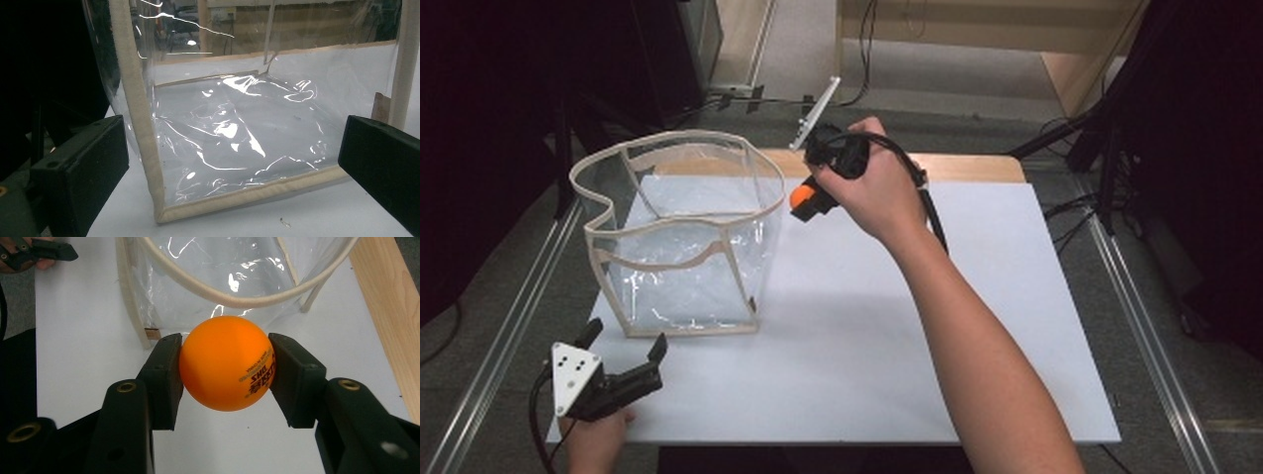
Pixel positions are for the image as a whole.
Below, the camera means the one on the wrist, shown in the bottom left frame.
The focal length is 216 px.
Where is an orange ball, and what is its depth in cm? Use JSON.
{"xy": [225, 365], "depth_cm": 8.6}
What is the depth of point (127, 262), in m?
0.16
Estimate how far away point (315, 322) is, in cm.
31.4
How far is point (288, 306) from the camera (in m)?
0.32
